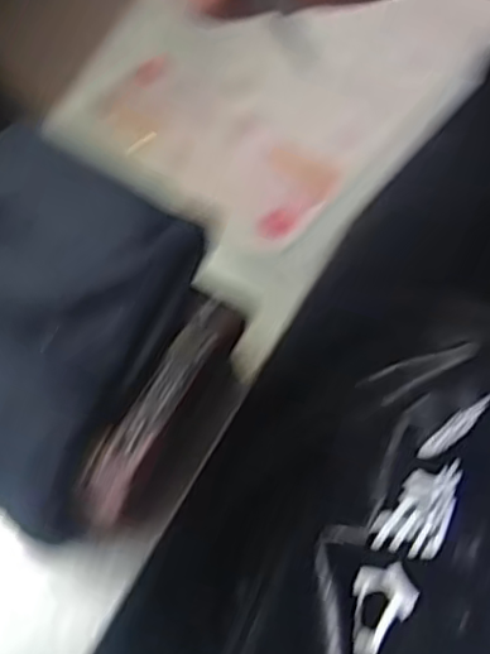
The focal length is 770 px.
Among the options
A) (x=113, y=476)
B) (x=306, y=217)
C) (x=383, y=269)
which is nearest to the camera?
(x=113, y=476)

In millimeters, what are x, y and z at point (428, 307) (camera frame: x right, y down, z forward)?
(122, -12, 533)

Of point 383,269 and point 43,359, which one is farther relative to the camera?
point 383,269

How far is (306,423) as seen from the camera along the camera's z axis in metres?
0.50

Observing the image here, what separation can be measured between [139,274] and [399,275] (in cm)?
57.6

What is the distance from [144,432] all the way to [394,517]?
0.11 metres

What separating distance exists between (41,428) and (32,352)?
0.03 meters

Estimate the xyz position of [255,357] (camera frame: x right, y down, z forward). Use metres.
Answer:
(0.005, 0.018, 0.424)

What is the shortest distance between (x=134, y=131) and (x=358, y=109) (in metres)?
0.13

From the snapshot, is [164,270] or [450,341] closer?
[164,270]

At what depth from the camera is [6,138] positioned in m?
0.37

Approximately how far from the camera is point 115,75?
51.5 centimetres

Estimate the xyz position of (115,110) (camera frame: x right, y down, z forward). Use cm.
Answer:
(-8.1, -13.3, 49.2)

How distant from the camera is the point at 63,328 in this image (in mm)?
334

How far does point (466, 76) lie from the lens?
18.92 inches

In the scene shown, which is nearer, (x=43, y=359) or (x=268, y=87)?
(x=43, y=359)

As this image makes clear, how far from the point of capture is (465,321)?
1.725 ft

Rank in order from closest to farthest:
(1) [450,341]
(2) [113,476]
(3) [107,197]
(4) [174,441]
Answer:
(2) [113,476] < (3) [107,197] < (4) [174,441] < (1) [450,341]

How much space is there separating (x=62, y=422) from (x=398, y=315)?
10.91 inches

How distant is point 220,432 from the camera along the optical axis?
0.41 metres

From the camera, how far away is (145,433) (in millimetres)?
318

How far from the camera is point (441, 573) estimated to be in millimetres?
296

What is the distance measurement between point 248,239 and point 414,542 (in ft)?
0.66
